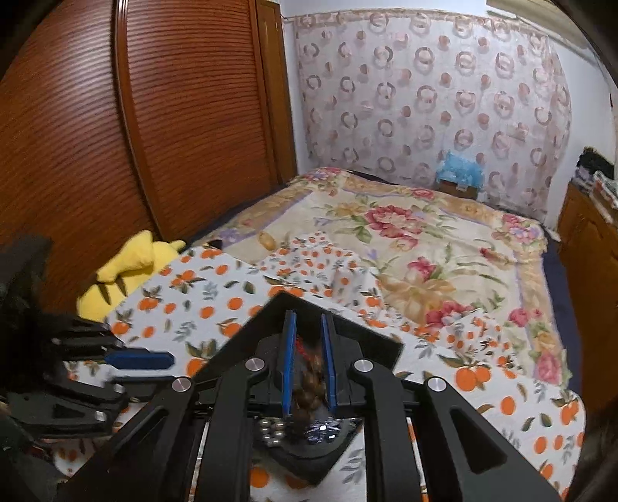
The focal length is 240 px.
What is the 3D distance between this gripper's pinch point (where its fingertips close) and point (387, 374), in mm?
63

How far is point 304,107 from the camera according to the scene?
1851mm

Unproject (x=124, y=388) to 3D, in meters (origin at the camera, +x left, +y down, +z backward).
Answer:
(0.127, 0.088, -0.109)

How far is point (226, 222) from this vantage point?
934mm

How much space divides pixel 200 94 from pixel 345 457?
112.9 centimetres

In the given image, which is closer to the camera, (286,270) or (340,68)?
(286,270)

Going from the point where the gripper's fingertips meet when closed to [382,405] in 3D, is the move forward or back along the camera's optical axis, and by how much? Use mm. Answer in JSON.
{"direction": "back", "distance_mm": 70}

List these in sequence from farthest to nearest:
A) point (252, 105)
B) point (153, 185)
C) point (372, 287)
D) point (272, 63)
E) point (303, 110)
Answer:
point (303, 110)
point (272, 63)
point (252, 105)
point (153, 185)
point (372, 287)

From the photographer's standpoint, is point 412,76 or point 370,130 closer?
point 412,76

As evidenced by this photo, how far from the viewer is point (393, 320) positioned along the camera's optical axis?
0.55 metres

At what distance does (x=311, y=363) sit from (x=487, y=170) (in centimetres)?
193.5

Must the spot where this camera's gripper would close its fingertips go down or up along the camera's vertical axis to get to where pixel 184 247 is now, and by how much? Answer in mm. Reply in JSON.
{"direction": "up", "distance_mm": 86}

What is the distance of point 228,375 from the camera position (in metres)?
0.07

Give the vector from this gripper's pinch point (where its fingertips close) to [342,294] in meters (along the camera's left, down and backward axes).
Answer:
(-0.088, 0.050, -0.478)

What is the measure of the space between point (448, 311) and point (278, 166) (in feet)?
3.75

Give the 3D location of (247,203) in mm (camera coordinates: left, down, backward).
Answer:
(283, -269, -1076)

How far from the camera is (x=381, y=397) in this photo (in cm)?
6.2

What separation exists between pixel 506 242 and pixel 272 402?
1.12m

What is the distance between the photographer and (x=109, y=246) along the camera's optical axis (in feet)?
2.12

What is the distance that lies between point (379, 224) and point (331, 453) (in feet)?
2.92

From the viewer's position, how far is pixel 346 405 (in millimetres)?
65

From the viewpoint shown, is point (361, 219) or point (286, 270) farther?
point (361, 219)

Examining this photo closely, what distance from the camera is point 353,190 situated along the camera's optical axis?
1.21 meters

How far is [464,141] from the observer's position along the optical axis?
1.34m

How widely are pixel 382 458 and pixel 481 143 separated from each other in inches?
78.23

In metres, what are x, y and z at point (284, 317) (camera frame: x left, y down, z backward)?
(0.024, 0.059, -0.237)

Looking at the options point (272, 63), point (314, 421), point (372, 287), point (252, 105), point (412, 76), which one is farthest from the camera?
point (272, 63)
